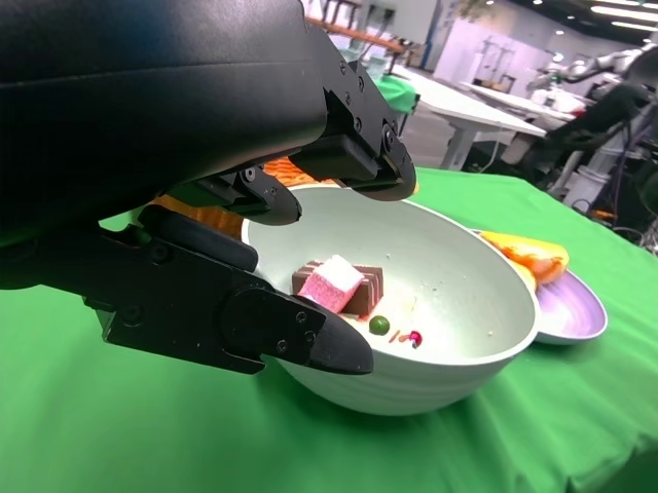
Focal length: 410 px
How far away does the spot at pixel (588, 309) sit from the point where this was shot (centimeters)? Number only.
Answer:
43.9
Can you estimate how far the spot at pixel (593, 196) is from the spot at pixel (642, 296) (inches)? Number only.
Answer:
94.4
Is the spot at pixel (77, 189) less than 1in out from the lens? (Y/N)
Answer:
N
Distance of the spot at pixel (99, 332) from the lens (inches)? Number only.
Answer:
10.3
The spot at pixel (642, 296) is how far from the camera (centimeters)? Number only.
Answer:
54.8
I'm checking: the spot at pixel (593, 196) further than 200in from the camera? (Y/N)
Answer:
N
